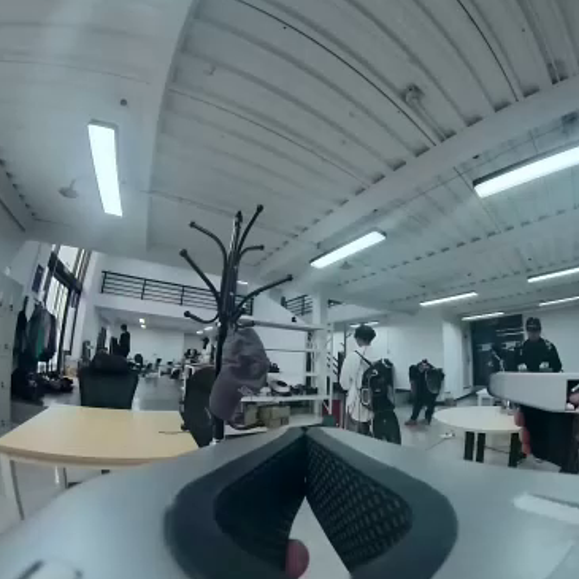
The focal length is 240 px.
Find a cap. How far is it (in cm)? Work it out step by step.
Pixel: (246, 364)
Edge pixels: (229, 419), (254, 332)
Apparent size = sqrt((254 - 229)^2 + (419 - 332)^2) = 91 px
Physical size ≈ 26.4 cm
Distance = focal length * physical size / apparent size = 240 * 26.4 / 91 = 69.6 cm
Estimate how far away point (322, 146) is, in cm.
165.8
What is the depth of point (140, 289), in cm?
575.2
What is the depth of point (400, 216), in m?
2.502
